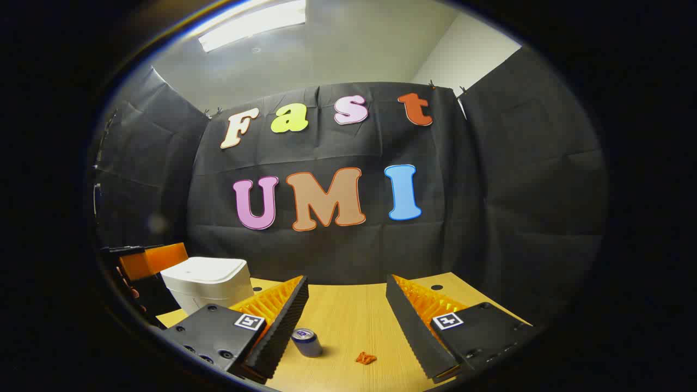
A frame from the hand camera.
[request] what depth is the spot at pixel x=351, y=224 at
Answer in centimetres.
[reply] 83.9cm
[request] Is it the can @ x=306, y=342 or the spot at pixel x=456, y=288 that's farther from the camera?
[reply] the spot at pixel x=456, y=288
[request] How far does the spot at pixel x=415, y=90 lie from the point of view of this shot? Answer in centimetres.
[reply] 86.5cm
